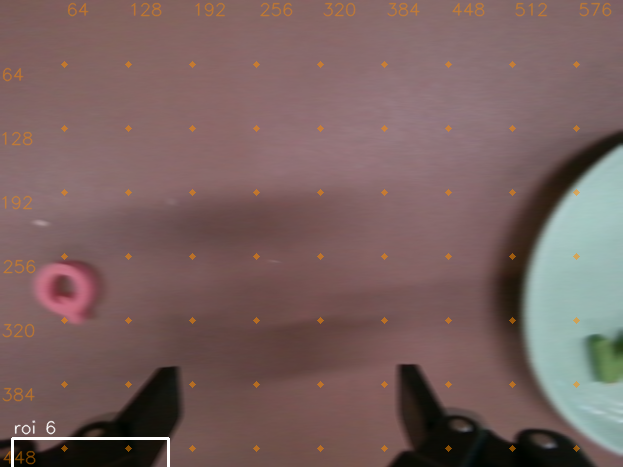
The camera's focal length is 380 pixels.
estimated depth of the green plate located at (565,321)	22.0 centimetres
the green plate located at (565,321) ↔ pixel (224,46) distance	25.2 centimetres
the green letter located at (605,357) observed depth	21.7 centimetres
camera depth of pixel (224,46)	20.7 centimetres
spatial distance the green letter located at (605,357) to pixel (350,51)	22.8 centimetres
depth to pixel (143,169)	21.9 centimetres
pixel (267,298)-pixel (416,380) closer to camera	pixel (416,380)
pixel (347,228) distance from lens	22.1 centimetres
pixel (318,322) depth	23.0 centimetres
